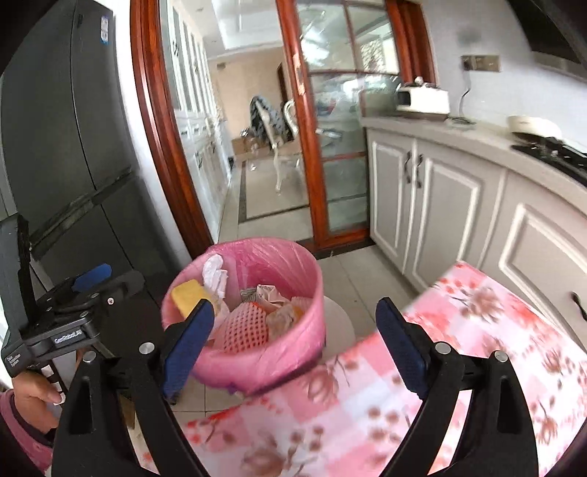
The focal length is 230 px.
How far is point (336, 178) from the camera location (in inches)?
50.52

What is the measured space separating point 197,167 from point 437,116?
60.99 inches

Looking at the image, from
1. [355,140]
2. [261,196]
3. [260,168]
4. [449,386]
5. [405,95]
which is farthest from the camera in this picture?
[260,168]

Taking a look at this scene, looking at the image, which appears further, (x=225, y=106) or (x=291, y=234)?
(x=225, y=106)

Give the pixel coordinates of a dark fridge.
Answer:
(73, 146)

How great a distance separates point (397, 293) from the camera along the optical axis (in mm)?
1043

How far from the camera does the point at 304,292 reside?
379 millimetres

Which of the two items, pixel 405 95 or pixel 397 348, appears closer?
pixel 397 348

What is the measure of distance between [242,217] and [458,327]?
202.3cm

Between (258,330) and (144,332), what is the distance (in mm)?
663

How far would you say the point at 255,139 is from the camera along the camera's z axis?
16.390ft

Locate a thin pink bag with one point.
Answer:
(271, 257)

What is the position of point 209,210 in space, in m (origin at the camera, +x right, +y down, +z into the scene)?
(-0.667, -0.250, 1.655)

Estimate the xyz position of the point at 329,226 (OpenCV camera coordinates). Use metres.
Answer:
(0.211, -0.102, 1.417)

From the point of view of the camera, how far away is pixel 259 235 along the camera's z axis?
69.42 inches

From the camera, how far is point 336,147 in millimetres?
1184

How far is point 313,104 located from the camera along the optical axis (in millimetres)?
991

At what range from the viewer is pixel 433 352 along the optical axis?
0.221 feet

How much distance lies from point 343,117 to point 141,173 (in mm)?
1098
